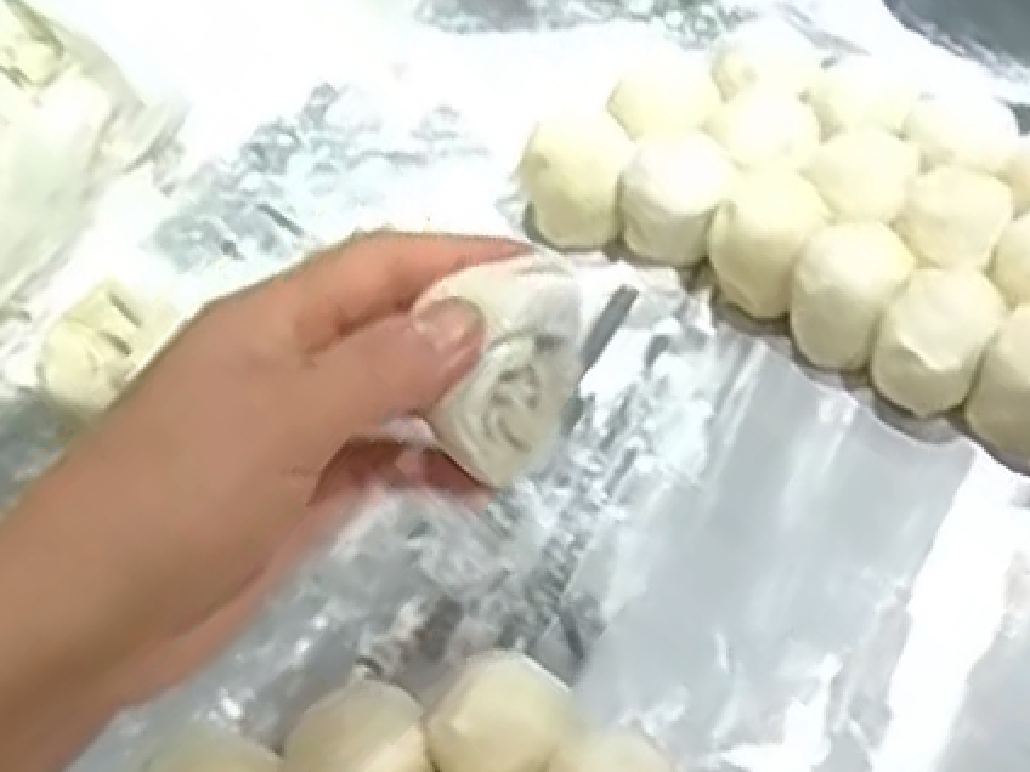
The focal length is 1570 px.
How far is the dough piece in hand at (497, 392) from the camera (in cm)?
40.9
